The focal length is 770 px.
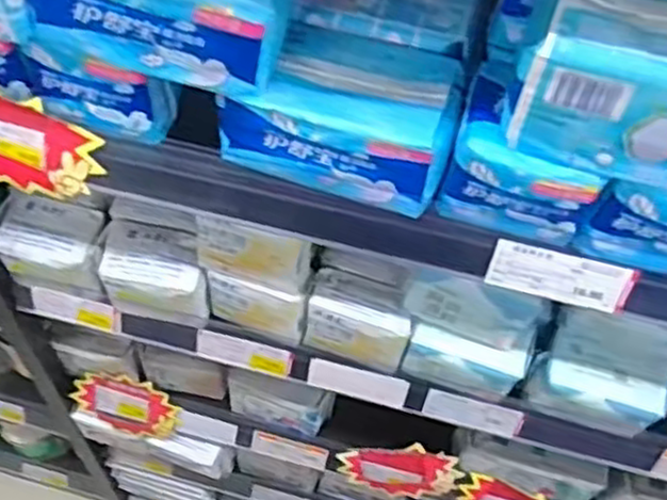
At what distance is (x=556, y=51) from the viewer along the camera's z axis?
1.380 ft

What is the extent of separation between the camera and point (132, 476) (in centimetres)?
132.1

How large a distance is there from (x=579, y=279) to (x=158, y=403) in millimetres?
619

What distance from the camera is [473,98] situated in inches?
20.23

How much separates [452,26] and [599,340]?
0.32m

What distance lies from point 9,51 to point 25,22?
0.05 meters

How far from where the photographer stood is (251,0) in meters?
0.45

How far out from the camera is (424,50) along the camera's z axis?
0.55m

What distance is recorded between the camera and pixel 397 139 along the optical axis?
512 millimetres

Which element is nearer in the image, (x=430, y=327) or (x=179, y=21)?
(x=179, y=21)

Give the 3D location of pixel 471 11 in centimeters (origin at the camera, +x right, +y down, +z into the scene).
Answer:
(9.2, -16.1, 55.7)

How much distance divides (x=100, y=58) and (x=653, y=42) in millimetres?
328

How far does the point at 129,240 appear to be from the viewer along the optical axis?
745 millimetres

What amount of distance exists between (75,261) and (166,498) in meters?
0.77

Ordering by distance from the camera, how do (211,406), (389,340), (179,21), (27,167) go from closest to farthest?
1. (179,21)
2. (27,167)
3. (389,340)
4. (211,406)

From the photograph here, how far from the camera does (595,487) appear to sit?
90.3cm

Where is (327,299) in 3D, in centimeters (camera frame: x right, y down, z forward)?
(-0.7, 4.7, 71.3)

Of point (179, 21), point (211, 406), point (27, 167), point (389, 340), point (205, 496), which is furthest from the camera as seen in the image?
point (205, 496)

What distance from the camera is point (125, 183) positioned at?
0.59m

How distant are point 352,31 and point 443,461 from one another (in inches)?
23.16

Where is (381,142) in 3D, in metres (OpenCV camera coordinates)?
(0.030, -0.068, 0.516)

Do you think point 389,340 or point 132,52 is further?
point 389,340
